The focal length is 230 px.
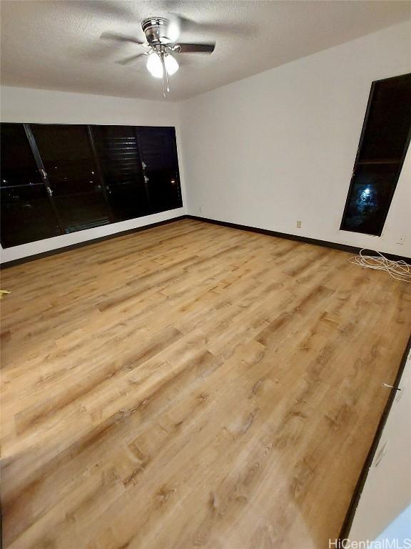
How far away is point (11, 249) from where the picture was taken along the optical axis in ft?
11.6

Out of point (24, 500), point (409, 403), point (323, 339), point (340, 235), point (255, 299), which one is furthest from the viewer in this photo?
point (340, 235)

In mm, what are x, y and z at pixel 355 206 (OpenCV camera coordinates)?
(1972, -895, 2975)

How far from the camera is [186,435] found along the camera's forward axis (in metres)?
1.24

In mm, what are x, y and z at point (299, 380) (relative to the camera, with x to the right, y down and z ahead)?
(618, 698, 1492)

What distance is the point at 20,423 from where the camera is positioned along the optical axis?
1377mm

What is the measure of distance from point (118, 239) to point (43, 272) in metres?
1.46

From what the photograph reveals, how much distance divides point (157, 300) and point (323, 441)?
5.92ft

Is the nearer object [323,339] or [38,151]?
[323,339]

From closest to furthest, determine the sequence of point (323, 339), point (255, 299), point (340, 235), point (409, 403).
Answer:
point (409, 403), point (323, 339), point (255, 299), point (340, 235)

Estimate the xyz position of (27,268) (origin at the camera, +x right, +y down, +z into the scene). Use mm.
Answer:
(-2755, -94, 3506)

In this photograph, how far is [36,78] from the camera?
9.20 ft

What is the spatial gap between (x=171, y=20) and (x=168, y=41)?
0.14 m

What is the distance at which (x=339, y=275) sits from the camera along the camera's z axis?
2.65 m

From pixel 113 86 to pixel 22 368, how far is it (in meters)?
3.81

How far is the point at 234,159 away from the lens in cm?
405

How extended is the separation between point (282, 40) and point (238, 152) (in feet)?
5.50

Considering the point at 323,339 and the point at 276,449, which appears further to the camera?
the point at 323,339

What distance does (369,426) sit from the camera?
4.02ft

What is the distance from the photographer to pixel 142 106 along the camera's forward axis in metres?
4.26

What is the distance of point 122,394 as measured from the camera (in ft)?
4.91

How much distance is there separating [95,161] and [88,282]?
2361 millimetres

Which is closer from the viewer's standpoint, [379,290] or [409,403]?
[409,403]
